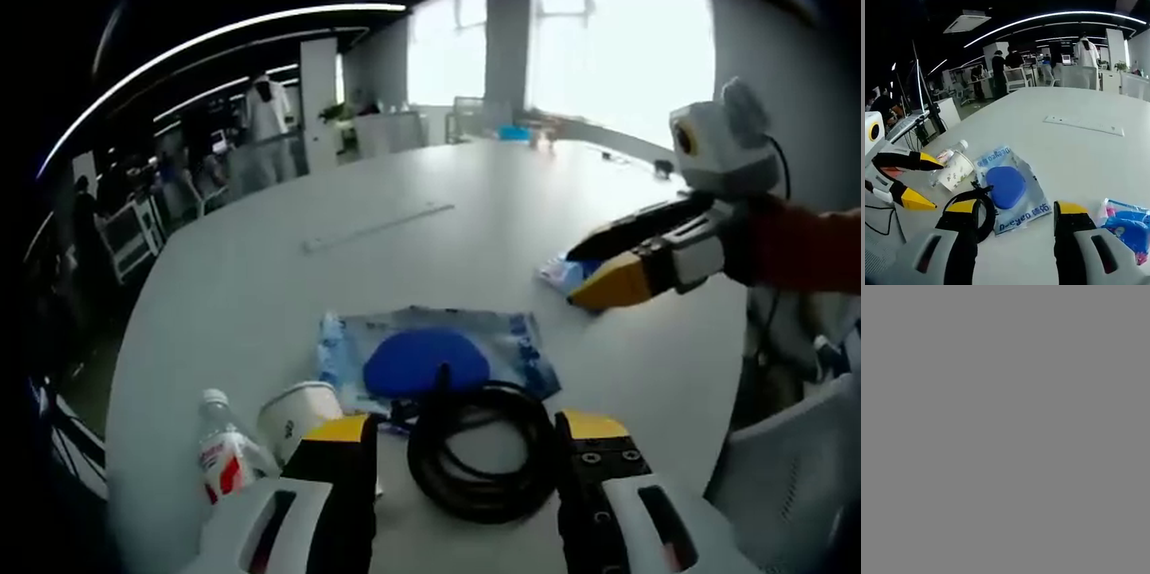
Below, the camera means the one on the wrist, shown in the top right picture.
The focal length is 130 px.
Q1. Depth to the paper cup at pixel (x=957, y=171), please.
[A] 14.2 centimeters [B] 26.5 centimeters
A1. [B] 26.5 centimeters

Q2. Report the depth value at the spot at pixel (x=1091, y=149).
[A] 8.7 centimeters [B] 19.1 centimeters [C] 12.9 centimeters [D] 28.3 centimeters
A2. [D] 28.3 centimeters

Q3. camera to the spot at pixel (x=1042, y=48) distance pls
[A] 323.5 centimeters [B] 657.9 centimeters [C] 159.1 centimeters
A3. [A] 323.5 centimeters

